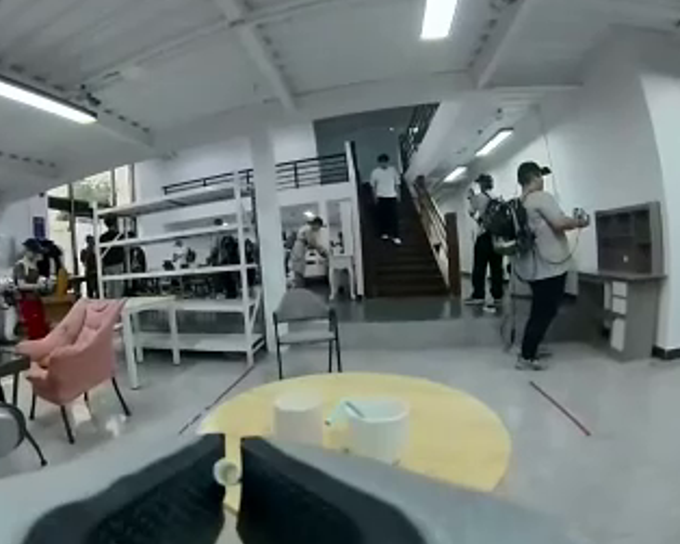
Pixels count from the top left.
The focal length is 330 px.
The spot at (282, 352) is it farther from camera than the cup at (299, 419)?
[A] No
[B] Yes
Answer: [B] Yes
